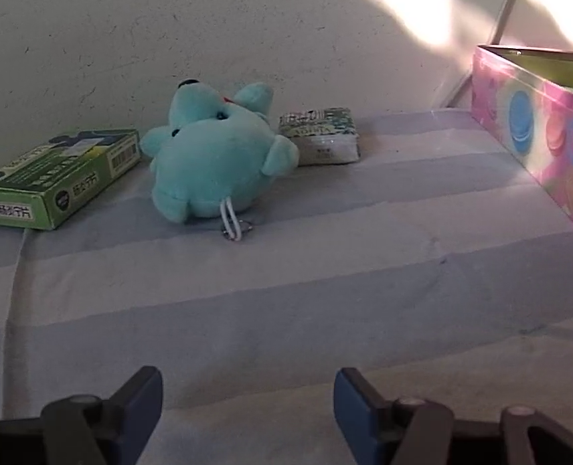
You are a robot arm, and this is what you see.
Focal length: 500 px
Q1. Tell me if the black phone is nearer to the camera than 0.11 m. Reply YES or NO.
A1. Not in view.

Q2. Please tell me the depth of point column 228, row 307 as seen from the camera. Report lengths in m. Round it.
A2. 0.22 m.

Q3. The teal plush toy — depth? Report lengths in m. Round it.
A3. 0.26 m.

